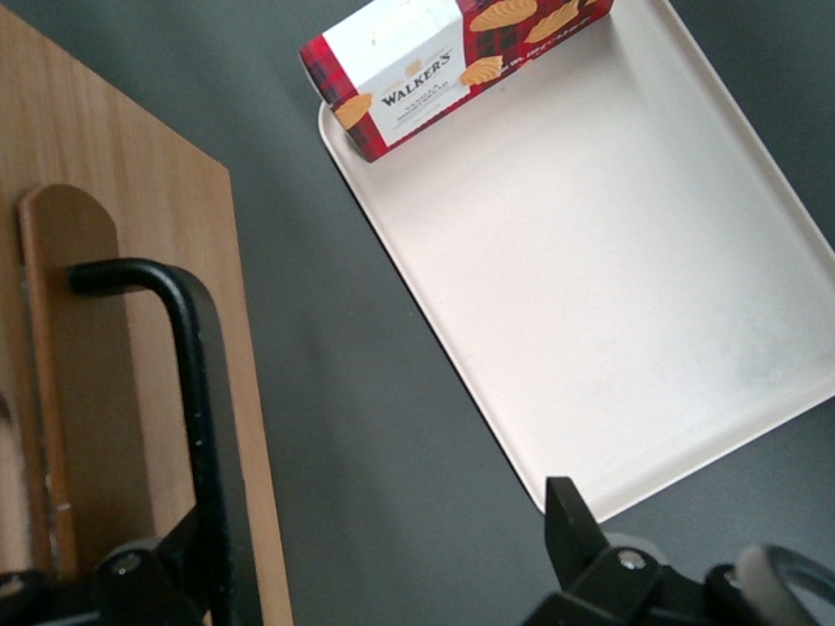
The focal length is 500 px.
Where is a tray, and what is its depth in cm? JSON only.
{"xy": [609, 257], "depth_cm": 37.1}
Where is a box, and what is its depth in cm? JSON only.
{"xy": [401, 61], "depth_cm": 28.9}
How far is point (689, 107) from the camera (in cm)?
36.6
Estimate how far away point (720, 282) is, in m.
0.362
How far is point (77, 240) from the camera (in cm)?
13.9
